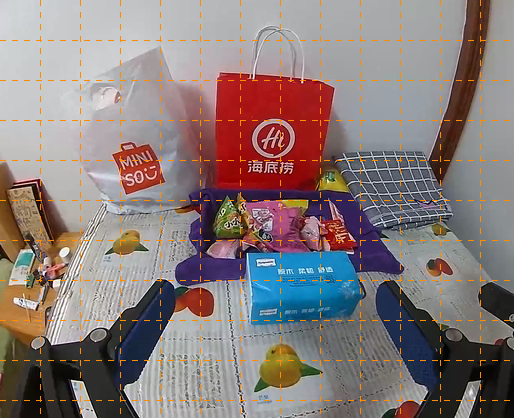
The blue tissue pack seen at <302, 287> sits 30 centimeters from the camera.
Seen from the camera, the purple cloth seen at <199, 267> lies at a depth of 36 centimeters.
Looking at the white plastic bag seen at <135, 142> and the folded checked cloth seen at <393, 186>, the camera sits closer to the white plastic bag.
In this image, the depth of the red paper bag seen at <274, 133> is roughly 47 centimeters.
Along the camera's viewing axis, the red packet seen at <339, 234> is 41 centimeters out.
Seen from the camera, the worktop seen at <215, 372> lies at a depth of 25 centimeters.
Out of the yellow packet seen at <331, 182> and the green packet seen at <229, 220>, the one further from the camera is the yellow packet.
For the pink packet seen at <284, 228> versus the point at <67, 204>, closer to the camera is the pink packet seen at <284, 228>.
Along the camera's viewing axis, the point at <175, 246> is 42 centimeters out.
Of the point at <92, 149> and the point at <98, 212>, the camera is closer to the point at <92, 149>.
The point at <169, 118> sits 39 centimeters from the camera.
